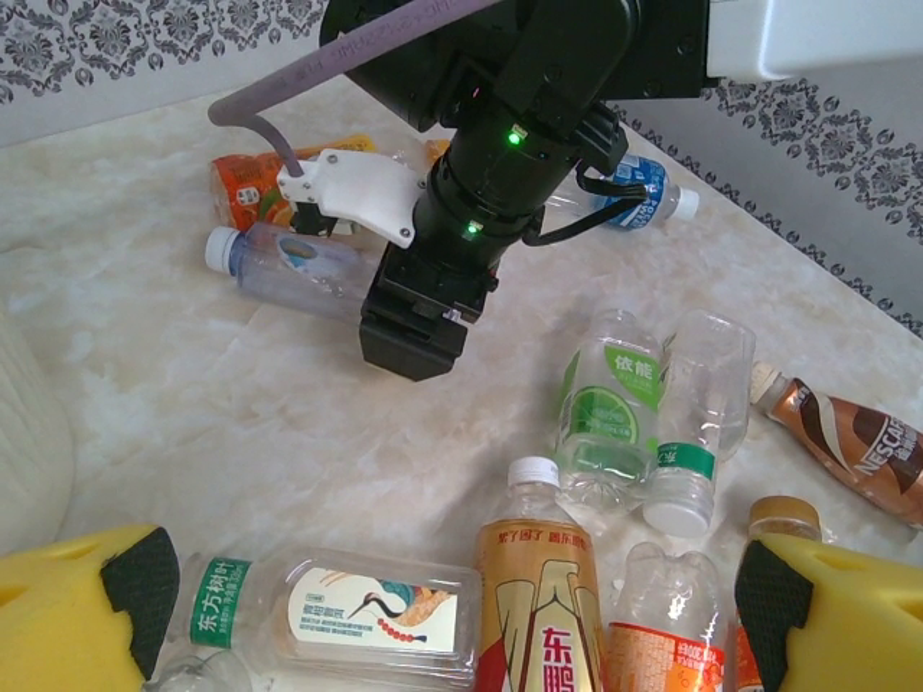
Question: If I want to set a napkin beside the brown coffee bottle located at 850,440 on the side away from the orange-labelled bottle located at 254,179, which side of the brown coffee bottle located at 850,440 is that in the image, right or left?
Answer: Right.

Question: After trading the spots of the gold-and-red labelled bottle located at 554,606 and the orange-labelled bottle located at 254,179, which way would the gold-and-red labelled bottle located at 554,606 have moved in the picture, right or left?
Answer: Left.

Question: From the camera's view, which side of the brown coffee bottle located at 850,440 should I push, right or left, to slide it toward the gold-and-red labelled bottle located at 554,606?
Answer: Right.

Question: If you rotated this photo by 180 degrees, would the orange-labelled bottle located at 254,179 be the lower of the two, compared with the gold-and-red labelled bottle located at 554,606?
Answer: Yes.

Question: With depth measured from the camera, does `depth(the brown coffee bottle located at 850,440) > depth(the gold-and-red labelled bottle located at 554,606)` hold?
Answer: Yes.

